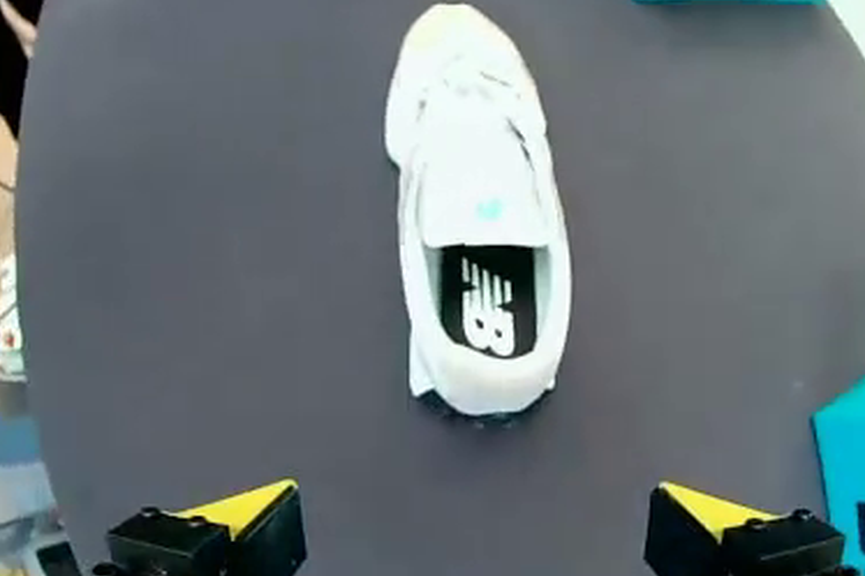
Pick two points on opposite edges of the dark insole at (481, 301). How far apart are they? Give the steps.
True size ≈ 4.9 cm
Edges: (440, 301), (535, 301)
Size in the image = 535 - 440 = 95 px
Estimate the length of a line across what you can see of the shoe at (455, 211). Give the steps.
True size ≈ 8.6 cm
Edges: (398, 217), (559, 201)
Size in the image = sqrt((559 - 398)^2 + (217 - 201)^2) = 162 px
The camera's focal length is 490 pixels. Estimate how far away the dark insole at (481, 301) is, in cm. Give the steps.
Depth = focal length * true size / size in the image = 490 * 4.9 / 95 = 25.3 cm
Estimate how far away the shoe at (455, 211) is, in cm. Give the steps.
Depth = focal length * true size / size in the image = 490 * 8.6 / 162 = 26.0 cm
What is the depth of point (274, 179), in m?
0.332
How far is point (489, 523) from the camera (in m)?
0.313
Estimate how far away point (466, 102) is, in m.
0.260
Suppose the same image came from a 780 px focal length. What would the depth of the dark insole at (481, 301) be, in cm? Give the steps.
Depth = focal length * true size / size in the image = 780 * 4.9 / 95 = 40.2 cm
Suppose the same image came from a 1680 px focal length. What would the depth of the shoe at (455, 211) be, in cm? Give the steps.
Depth = focal length * true size / size in the image = 1680 * 8.6 / 162 = 89.2 cm
